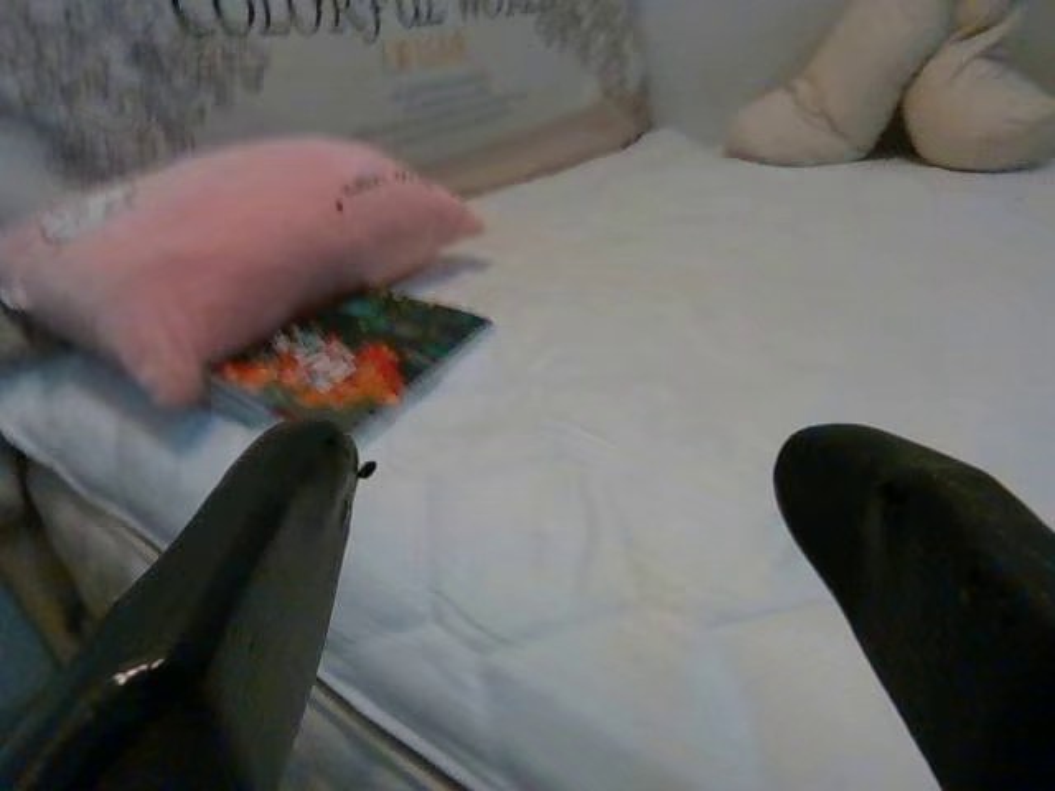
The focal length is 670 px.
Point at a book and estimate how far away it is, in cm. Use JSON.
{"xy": [346, 363], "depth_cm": 52.6}
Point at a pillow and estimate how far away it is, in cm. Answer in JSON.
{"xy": [162, 271], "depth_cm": 49.3}
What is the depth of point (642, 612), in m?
0.33
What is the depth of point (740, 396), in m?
0.49
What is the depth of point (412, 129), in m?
0.94
